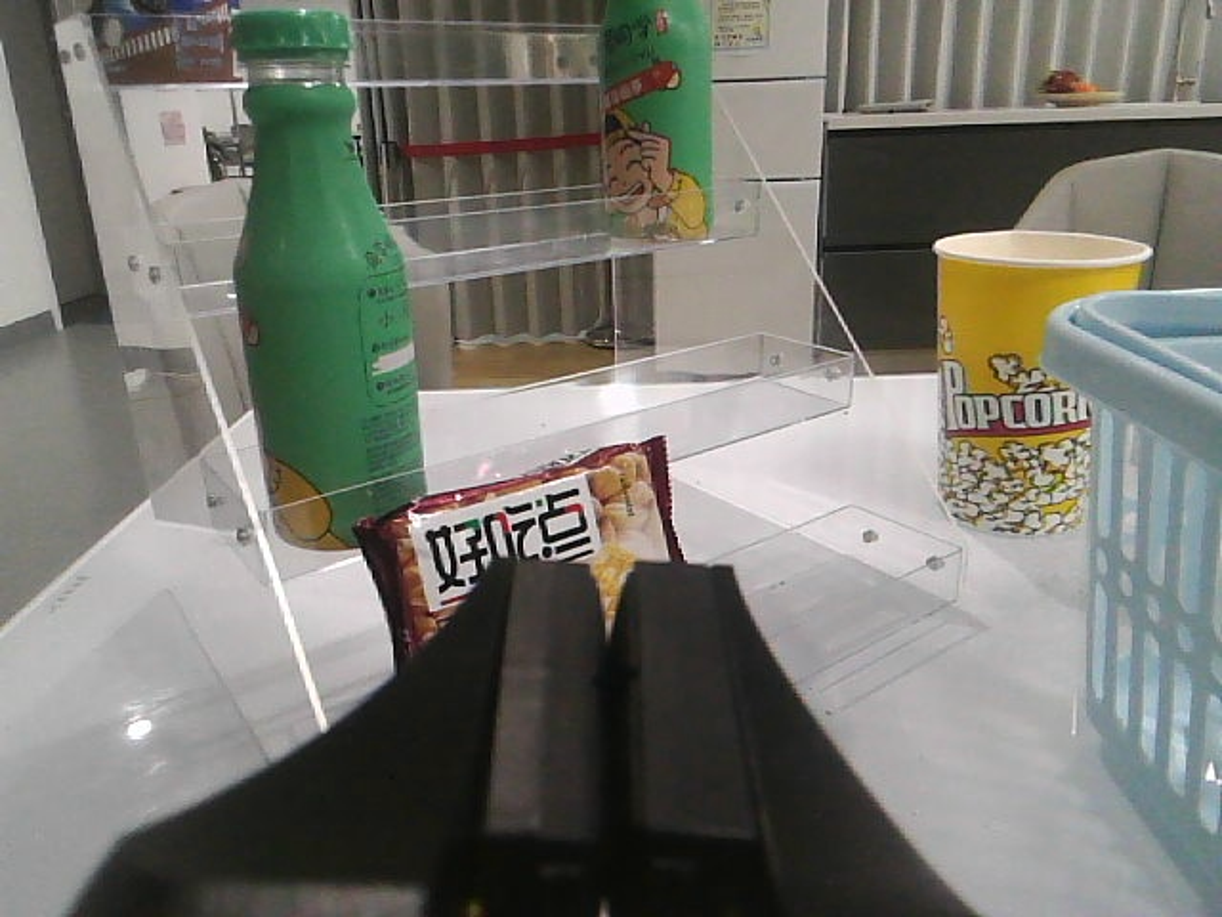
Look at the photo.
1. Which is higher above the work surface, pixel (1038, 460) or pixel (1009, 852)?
Pixel (1038, 460) is higher.
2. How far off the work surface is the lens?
It's 270 mm up.
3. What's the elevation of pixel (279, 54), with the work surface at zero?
It's 290 mm up.
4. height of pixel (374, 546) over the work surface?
Its height is 117 mm.
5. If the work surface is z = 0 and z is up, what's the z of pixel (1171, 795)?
It's 26 mm up.
